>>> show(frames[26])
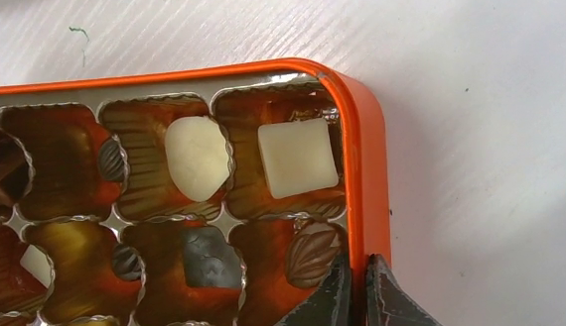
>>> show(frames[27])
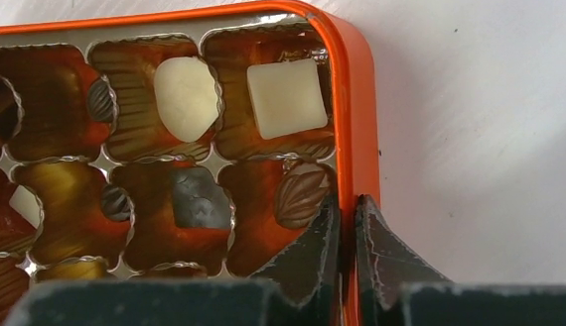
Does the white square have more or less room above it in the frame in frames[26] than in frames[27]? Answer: more
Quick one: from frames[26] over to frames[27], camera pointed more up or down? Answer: down
